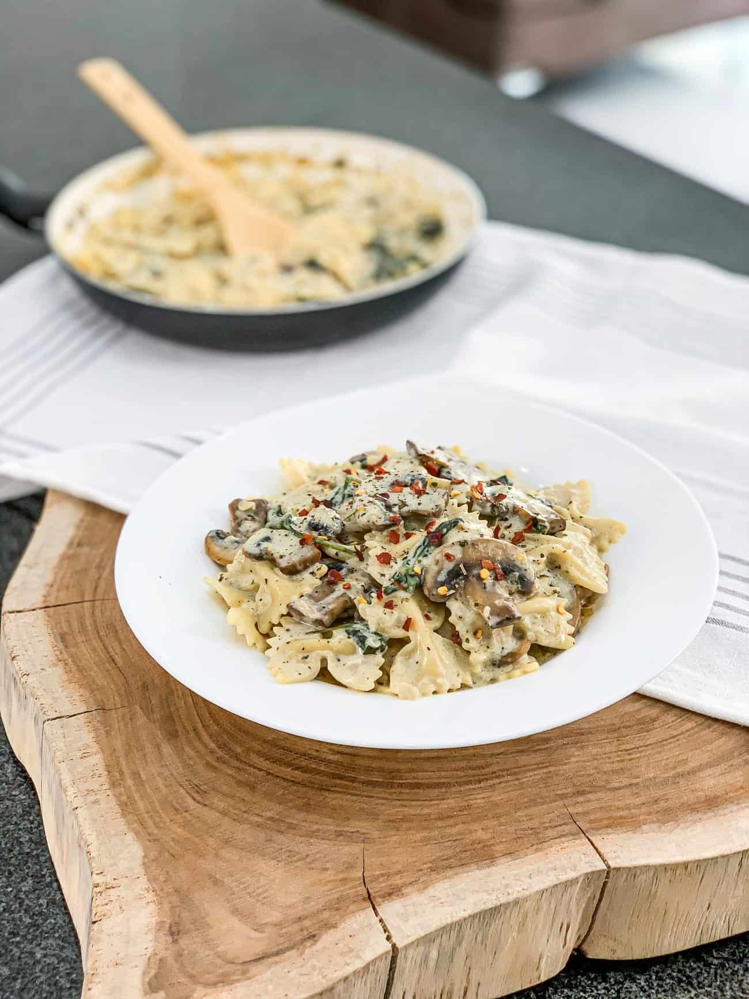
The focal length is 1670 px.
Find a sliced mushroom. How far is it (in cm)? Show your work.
Pixel: (471, 581)
Edge pixels: (426, 565), (532, 588)
Size in the image = sqrt((532 - 426)**2 + (588 - 565)**2) = 108 px
Physical size ~ 4.7 cm
Depth = focal length * physical size / size in the image = 1670 * 4.7 / 108 = 72.7 cm
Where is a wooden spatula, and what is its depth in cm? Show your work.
Pixel: (188, 159)
Edge pixels: (88, 61), (277, 251)
Size in the image = sqrt((277 - 88)**2 + (251 - 61)**2) = 268 px
Physical size ~ 18.8 cm
Depth = focal length * physical size / size in the image = 1670 * 18.8 / 268 = 117.1 cm
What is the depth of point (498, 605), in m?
0.72
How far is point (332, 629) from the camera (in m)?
0.73
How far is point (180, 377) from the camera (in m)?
1.06
